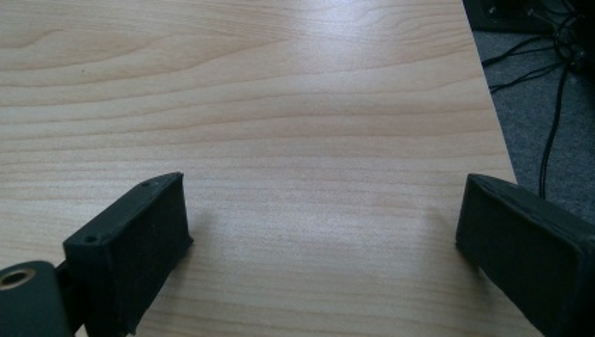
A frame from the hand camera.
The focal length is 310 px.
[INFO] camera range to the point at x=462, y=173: 11.2cm
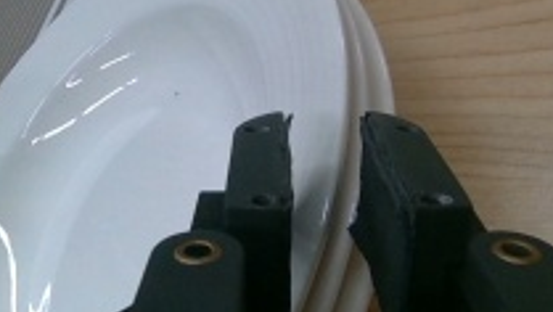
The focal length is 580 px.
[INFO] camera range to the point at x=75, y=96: 23.1cm
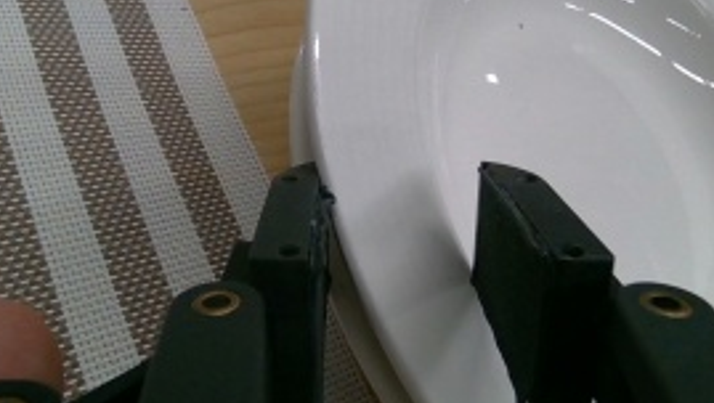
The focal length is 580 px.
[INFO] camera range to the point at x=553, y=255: 6.9cm
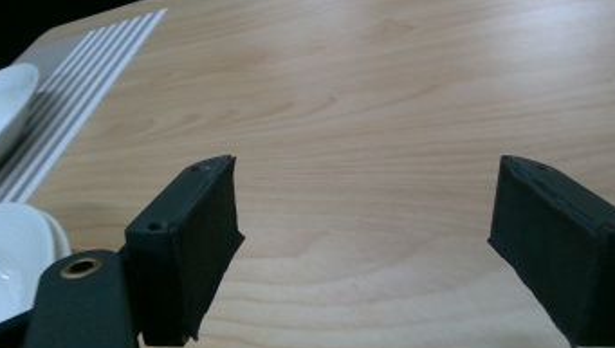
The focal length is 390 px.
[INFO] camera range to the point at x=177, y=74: 36.9cm
